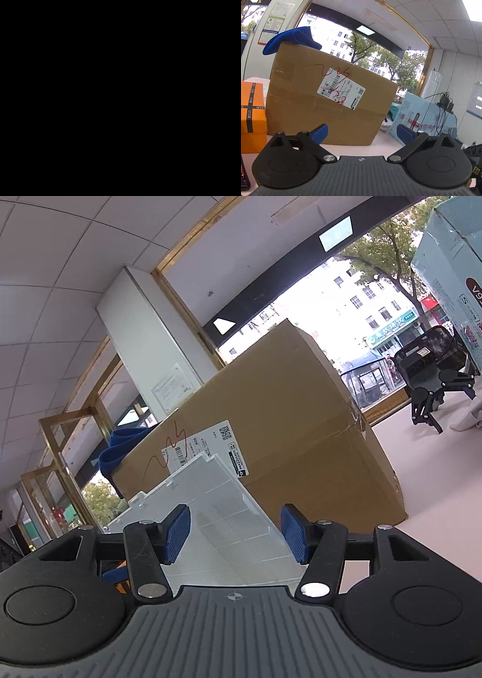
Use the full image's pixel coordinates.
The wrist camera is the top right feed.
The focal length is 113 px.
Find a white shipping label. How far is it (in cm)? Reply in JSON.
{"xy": [341, 89], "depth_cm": 32.0}
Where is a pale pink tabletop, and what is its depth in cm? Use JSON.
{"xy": [355, 148], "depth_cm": 41.3}
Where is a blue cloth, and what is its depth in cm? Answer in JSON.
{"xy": [291, 40], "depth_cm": 20.7}
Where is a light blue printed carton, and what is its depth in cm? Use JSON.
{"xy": [422, 119], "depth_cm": 51.6}
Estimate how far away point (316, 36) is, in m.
3.09
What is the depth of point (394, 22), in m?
2.49
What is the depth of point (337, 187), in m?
0.04
